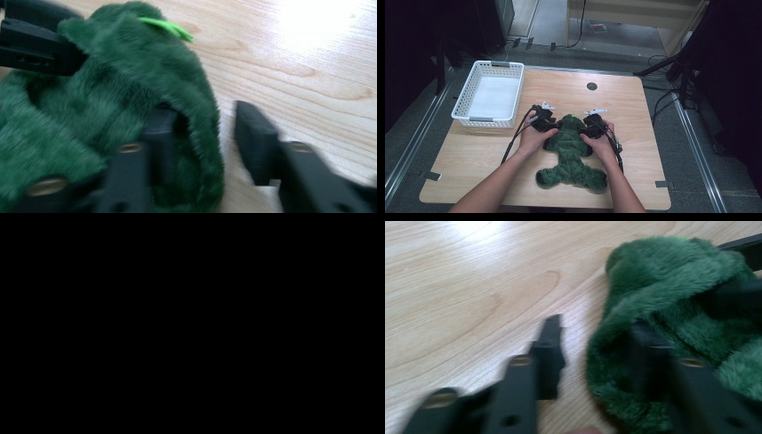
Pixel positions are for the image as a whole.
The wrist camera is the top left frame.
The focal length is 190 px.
Please compute the straight-line distance between the surface at (176, 52) and the bright green tag at (166, 26). [cm] Answer in JSON.
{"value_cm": 1.9}
Which is farther out, the surface at (50, 179) or the bright green tag at (166, 26)? Answer in JSON.
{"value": "bright green tag at (166, 26)"}
I need the actual distance from the surface at (50, 179) to the surface at (114, 53), not the on-screen one. [cm] Answer in JSON.
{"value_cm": 5.2}
the depth at the surface at (114, 53) in cm? Answer in JSON.
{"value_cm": 8.3}
Find which of the surface at (350, 29) and the surface at (342, 147) lies farther from the camera. Answer in JSON.
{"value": "surface at (350, 29)"}
